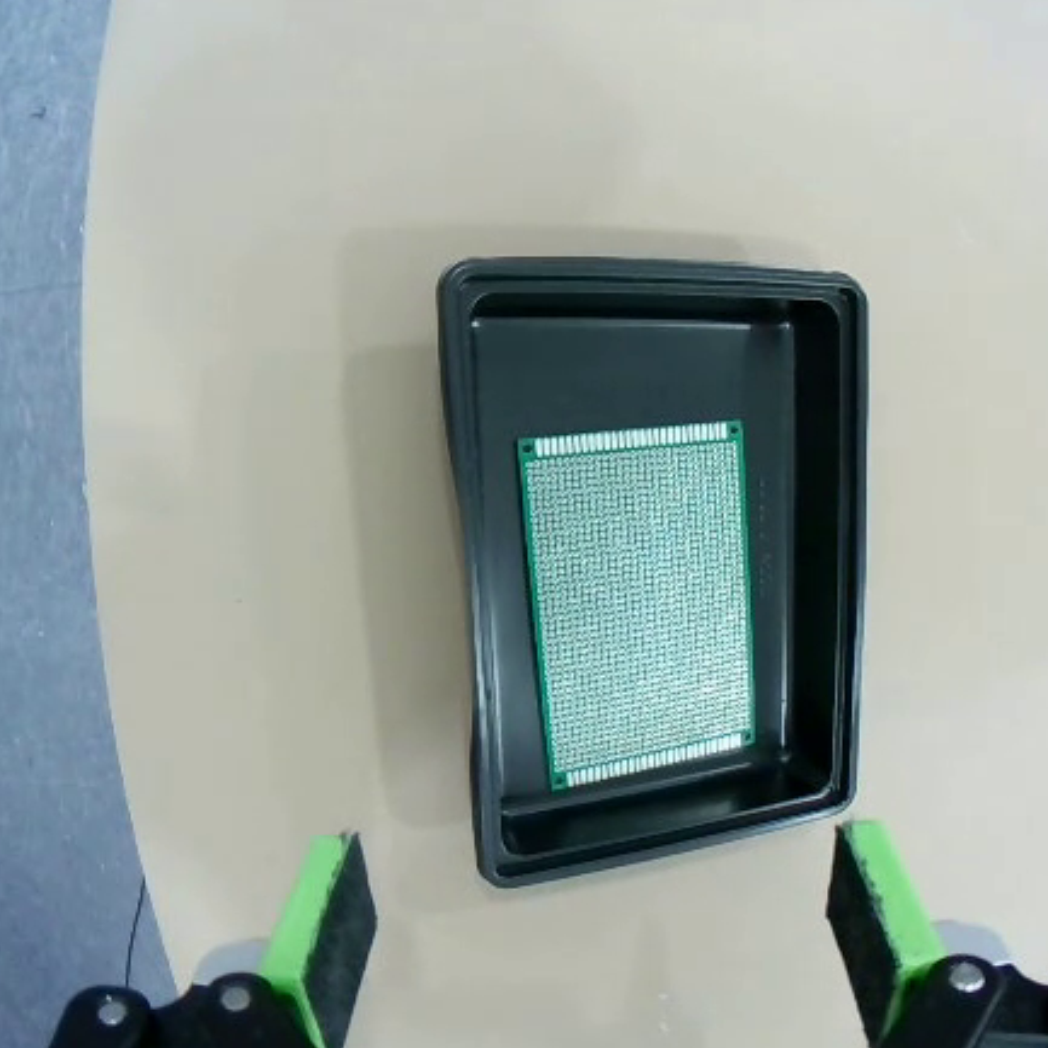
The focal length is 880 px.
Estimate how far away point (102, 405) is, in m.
0.226
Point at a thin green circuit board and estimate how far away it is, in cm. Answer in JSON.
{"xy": [635, 514], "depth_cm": 28.8}
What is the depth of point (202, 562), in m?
0.245
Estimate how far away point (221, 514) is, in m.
0.244
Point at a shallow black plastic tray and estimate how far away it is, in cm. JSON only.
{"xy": [555, 344], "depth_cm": 27.0}
